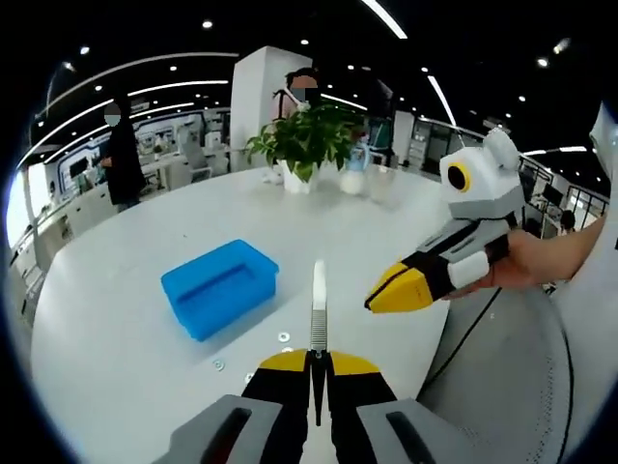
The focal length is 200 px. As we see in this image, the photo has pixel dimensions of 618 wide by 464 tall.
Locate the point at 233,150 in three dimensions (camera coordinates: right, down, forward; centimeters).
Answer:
(-132.6, -153.8, 264.4)

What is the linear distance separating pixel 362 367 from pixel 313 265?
0.32 metres

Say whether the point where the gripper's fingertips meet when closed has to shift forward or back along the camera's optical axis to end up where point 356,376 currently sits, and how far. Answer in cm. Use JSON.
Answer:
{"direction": "back", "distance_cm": 3.9}

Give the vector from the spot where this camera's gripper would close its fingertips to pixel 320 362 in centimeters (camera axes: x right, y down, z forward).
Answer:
(-0.3, 0.6, -1.1)

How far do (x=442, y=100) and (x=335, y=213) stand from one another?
208.20 inches

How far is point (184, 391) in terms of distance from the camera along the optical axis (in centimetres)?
16.7

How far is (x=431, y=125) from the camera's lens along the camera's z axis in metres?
4.20

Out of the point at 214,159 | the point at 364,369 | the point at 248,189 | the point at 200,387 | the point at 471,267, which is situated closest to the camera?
the point at 364,369

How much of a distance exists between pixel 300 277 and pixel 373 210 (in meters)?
0.42

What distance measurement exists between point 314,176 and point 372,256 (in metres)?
0.44

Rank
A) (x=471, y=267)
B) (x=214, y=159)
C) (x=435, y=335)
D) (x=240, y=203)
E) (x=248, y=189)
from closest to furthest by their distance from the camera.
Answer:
(x=471, y=267), (x=435, y=335), (x=240, y=203), (x=248, y=189), (x=214, y=159)

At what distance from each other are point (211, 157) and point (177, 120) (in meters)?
2.32

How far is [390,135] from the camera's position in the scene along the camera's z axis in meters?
1.61

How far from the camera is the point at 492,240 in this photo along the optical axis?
0.358 ft

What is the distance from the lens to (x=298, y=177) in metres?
0.68

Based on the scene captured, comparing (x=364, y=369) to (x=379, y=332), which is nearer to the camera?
(x=364, y=369)

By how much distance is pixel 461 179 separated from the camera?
135mm

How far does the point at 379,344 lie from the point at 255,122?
322.0 cm

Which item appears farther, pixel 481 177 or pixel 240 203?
pixel 240 203

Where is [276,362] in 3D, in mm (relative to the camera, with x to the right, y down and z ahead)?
(-21, 54, 86)

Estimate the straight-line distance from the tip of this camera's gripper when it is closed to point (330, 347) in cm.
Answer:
15.8

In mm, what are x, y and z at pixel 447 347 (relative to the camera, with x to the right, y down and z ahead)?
(196, 148, 242)

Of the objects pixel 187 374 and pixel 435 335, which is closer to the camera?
pixel 187 374

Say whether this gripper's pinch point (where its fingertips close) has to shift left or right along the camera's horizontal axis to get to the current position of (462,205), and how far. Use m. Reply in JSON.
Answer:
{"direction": "right", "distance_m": 0.129}

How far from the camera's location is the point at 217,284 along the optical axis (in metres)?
0.33

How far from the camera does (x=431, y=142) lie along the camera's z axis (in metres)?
4.44

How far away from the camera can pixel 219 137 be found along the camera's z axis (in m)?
2.77
